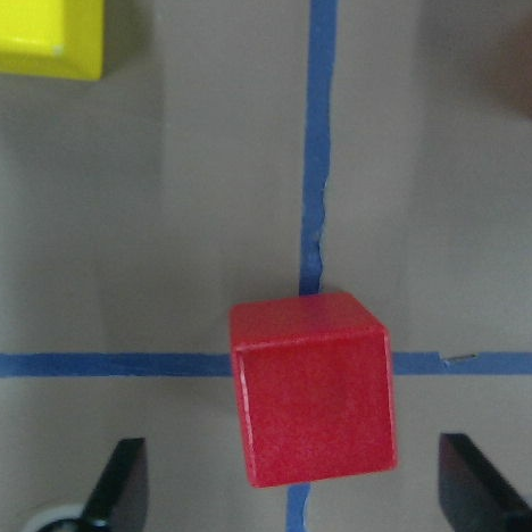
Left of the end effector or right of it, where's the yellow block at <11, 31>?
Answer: Left
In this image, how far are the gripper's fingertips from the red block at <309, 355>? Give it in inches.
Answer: 1.2 inches
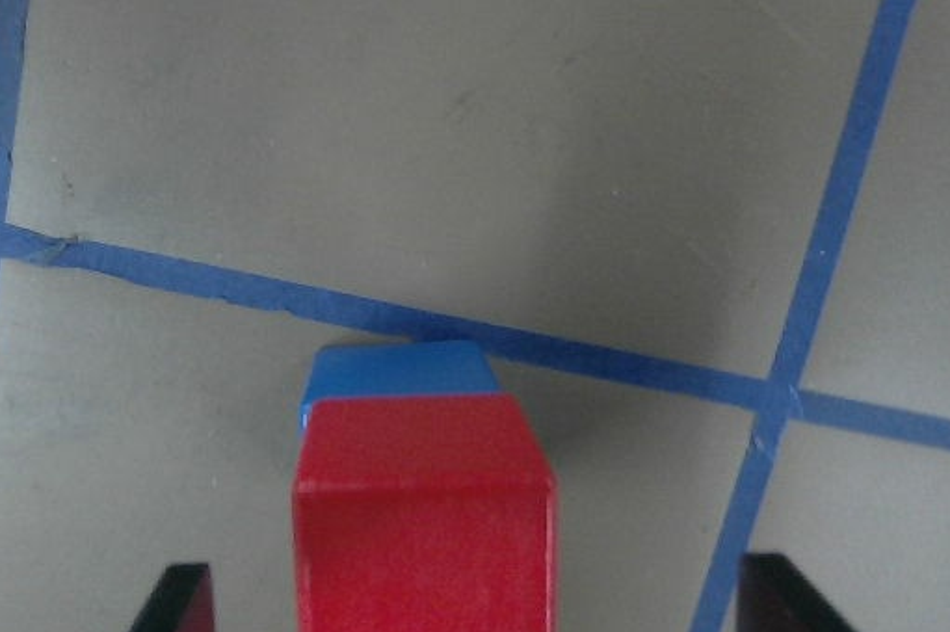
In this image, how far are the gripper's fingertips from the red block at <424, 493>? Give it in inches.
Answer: 0.7 inches
